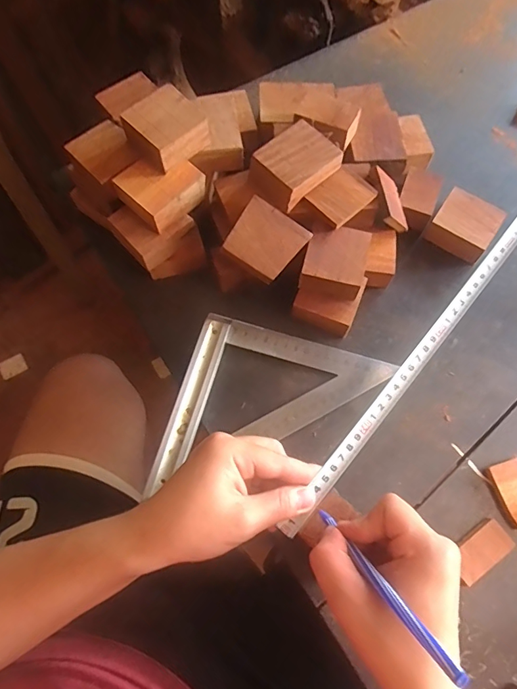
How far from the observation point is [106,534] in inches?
11.78

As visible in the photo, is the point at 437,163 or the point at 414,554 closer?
the point at 414,554

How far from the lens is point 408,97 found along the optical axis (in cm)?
55.5

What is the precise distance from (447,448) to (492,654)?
0.161 m

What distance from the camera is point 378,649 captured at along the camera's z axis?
0.244 meters

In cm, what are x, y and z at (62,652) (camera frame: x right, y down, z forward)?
(-17.4, 27.5, 39.6)

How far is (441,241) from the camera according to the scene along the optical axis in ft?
1.520

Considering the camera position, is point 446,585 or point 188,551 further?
point 188,551

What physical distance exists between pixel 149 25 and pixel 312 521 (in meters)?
1.272

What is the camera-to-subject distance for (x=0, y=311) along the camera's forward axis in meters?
1.378

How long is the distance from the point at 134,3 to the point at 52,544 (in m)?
1.215

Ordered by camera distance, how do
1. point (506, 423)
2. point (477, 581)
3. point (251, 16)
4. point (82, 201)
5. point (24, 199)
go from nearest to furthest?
point (477, 581) < point (506, 423) < point (82, 201) < point (251, 16) < point (24, 199)

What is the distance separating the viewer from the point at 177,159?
39.8 centimetres

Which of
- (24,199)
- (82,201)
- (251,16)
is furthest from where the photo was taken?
(24,199)

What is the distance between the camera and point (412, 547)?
0.845ft

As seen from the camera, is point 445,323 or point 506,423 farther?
point 506,423

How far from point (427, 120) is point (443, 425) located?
0.367 metres

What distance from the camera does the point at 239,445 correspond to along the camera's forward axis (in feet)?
1.027

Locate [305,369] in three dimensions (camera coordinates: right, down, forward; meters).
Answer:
(0.044, 0.024, 0.423)

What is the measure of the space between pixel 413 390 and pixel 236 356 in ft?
0.556

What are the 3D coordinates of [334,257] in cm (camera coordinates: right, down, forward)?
(6.8, -7.8, 40.5)

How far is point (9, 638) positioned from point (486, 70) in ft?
2.504

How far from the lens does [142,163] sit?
40.8 centimetres
